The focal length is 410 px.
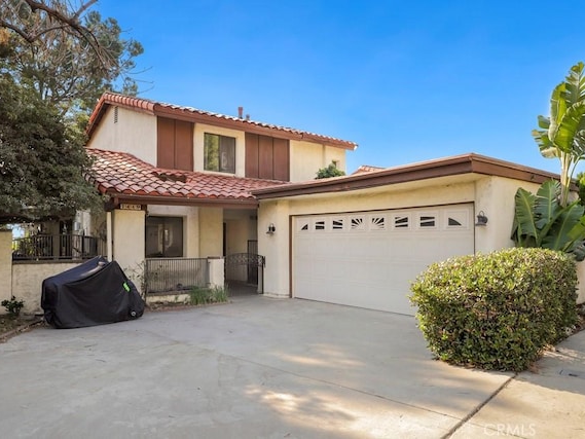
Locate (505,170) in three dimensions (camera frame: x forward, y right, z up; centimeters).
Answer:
(841, 430, 100)

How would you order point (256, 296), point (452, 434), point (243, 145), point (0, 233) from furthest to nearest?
point (243, 145) → point (256, 296) → point (0, 233) → point (452, 434)

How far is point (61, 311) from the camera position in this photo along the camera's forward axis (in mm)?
8591

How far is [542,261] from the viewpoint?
6.27 metres

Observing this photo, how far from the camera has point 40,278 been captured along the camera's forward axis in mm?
9931

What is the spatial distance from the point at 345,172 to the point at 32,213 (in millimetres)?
13889

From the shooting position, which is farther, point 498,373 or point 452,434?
point 498,373

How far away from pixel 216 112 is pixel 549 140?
36.1 ft

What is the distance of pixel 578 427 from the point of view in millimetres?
3982

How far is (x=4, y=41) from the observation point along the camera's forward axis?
8511 mm

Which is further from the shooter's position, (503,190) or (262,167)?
(262,167)

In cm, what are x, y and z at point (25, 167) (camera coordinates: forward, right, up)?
(835, -551, 108)

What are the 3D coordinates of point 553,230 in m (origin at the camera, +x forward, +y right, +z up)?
(8.52, 5.33, -0.23)

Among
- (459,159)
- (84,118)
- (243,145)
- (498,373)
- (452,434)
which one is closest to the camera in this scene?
(452,434)

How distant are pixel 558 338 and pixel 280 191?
25.3 ft

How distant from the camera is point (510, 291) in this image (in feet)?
17.8

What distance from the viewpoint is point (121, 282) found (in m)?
9.53

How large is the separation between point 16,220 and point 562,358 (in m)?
11.9

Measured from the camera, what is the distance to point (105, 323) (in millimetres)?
9068

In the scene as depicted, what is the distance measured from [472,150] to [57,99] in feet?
60.7

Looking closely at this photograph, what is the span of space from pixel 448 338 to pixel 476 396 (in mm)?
1187

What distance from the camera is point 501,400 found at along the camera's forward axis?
4626 millimetres

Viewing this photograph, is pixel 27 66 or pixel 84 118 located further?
pixel 84 118
